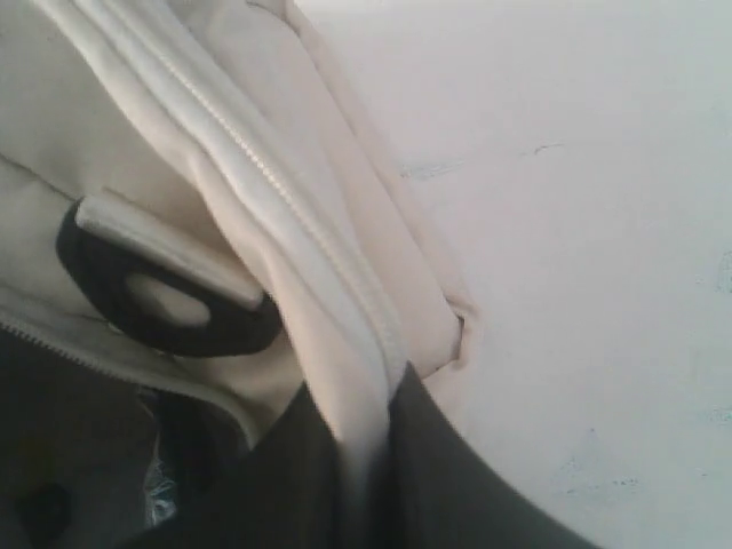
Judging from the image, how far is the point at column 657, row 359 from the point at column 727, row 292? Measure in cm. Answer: distance from the point at column 657, row 359 to the point at column 727, row 292 is roughly 3.6 cm
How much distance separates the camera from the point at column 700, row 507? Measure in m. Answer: Along the camera's viewing axis, the point at column 700, row 507 is 0.203 m out.
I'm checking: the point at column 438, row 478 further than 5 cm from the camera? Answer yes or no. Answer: yes
